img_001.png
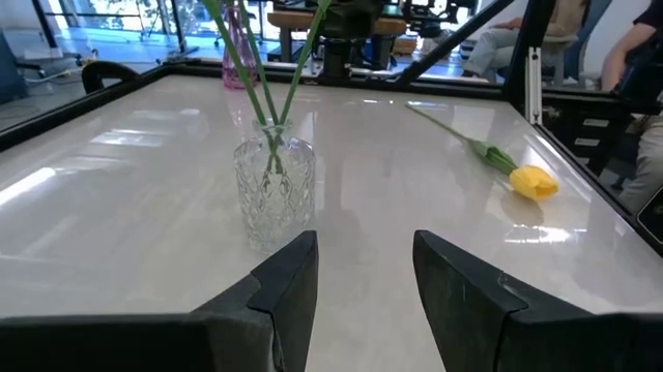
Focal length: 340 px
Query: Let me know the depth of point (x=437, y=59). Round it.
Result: Depth: 0.65m.
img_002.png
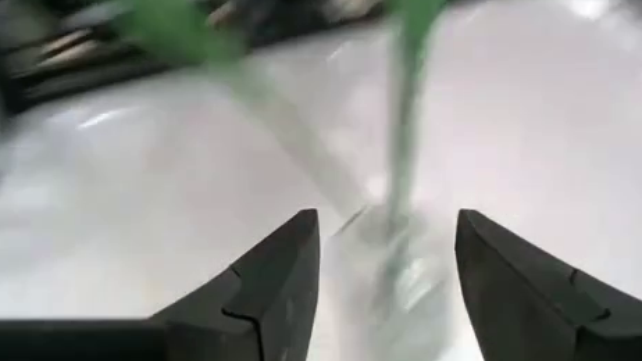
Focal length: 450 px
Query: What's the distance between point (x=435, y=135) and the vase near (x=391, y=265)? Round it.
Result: Best guess: 0.15m.
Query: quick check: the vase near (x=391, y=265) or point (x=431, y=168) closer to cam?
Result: Going with the vase near (x=391, y=265).
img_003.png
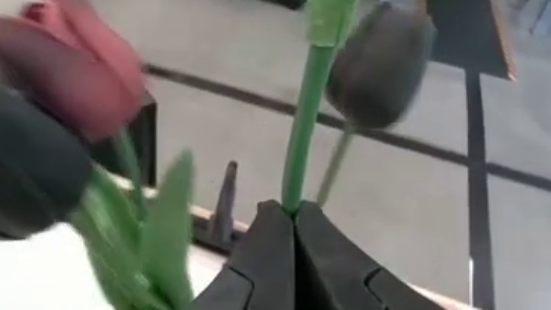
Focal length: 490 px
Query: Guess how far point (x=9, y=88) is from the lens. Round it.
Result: Close to 0.11m.
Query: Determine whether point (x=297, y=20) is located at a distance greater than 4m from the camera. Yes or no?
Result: No.
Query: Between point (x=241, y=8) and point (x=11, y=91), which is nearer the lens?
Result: Point (x=11, y=91), I think.
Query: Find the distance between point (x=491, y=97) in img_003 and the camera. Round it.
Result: Somewhere near 2.60m.
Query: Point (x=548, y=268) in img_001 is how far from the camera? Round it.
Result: Depth: 0.29m.
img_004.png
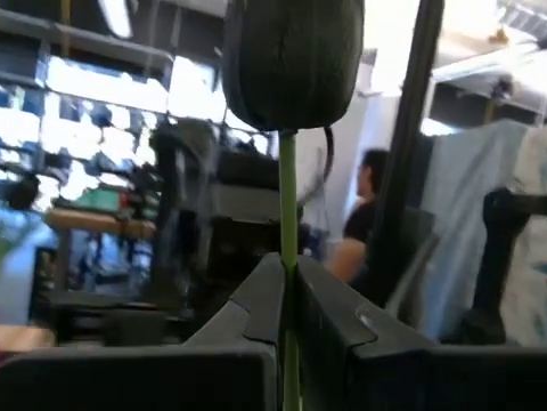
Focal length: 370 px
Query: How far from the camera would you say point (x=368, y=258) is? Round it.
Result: That's 0.64m.
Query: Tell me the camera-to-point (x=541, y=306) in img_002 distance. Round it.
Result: Roughly 0.07m.
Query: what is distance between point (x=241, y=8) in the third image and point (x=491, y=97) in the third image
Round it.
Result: Looks like 1.43m.
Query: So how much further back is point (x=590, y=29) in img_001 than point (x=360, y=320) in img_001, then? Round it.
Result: Something like 1.77m.
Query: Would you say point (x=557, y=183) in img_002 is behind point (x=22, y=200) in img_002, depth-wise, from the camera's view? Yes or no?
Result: No.
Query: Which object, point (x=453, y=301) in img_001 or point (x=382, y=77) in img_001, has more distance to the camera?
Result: Point (x=382, y=77) in img_001 is the farther one.
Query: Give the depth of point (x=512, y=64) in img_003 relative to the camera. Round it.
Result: Estimated at 2.93m.
